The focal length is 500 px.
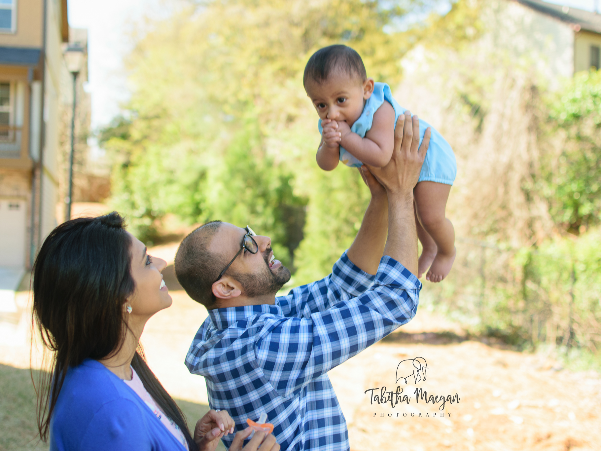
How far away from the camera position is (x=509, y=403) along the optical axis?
17.2 feet

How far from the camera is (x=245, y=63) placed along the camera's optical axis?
58.6 ft

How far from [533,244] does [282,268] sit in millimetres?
8122

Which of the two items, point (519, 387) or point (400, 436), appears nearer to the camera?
point (400, 436)

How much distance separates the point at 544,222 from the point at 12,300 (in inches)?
415

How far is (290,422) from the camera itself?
182 cm

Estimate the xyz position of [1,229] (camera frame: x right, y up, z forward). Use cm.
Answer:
(-874, -13, 1487)

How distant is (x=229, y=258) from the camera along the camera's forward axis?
1.93 m

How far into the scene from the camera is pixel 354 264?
7.36 feet

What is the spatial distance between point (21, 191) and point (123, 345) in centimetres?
1554

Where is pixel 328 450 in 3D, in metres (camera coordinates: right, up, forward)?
(0.11, -0.85, 1.90)

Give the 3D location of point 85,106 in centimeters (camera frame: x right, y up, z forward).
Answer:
(-1226, 678, 2886)

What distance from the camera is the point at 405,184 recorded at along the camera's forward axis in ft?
6.27

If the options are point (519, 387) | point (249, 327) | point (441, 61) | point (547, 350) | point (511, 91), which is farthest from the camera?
point (441, 61)

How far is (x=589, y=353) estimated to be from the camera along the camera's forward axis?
626 centimetres

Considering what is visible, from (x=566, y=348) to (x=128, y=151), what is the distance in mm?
26621

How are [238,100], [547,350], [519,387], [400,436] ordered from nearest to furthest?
[400,436]
[519,387]
[547,350]
[238,100]

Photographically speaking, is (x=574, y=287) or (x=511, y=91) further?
(x=511, y=91)

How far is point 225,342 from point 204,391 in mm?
4197

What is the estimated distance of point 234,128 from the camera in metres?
20.6

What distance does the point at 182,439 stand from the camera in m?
1.60

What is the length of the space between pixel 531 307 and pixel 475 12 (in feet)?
45.5

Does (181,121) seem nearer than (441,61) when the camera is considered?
No
